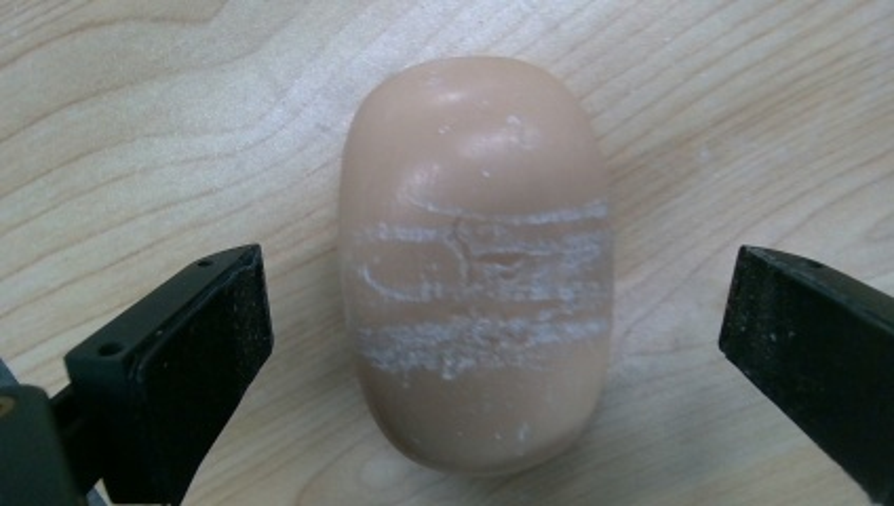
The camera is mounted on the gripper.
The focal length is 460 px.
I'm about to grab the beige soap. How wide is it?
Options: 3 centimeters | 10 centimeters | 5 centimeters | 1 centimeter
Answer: 5 centimeters
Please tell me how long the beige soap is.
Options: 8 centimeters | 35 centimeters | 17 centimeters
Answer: 8 centimeters
